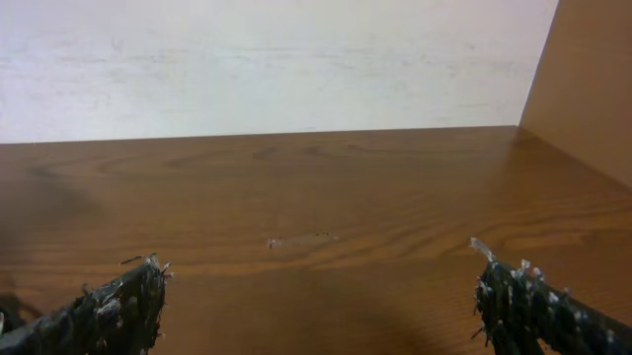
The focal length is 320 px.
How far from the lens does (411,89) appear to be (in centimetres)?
61.7

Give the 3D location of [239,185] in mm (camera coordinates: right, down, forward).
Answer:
(-105, 15, 459)

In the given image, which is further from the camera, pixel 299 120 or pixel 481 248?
pixel 299 120

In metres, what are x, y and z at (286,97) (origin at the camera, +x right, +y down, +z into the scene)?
(-0.048, -0.145, 0.591)

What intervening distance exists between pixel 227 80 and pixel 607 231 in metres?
0.590

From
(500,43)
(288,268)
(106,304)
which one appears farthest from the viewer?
(500,43)

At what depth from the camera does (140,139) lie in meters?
0.581

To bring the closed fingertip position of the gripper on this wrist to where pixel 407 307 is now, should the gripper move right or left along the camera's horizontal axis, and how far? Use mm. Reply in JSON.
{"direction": "right", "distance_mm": 86}

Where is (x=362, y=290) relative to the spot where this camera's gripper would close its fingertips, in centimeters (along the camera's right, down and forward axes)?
(4.8, 7.5, 21.1)

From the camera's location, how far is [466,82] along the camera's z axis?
24.58 inches

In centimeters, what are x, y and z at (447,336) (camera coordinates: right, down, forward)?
(11.3, 13.6, 26.7)

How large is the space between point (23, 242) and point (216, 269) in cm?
22.1

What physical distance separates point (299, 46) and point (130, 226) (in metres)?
0.382

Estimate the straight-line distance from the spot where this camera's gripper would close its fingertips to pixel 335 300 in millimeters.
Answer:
217

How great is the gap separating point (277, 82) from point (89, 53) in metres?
0.304

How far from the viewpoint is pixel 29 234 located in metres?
0.357

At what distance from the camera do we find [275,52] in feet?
1.798

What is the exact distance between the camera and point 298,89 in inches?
23.07

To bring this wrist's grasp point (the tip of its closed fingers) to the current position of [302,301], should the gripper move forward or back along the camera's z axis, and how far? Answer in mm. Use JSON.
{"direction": "forward", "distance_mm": 199}

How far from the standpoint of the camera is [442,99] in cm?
63.6

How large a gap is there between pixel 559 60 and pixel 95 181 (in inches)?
31.60

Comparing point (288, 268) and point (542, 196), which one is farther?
point (542, 196)

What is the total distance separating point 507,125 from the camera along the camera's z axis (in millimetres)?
689

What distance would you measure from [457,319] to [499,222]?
6.87 inches

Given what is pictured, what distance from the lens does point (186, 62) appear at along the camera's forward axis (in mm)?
535

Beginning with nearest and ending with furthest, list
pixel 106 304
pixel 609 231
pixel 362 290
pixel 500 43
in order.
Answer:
pixel 106 304 → pixel 362 290 → pixel 609 231 → pixel 500 43

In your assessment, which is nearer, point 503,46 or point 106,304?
point 106,304
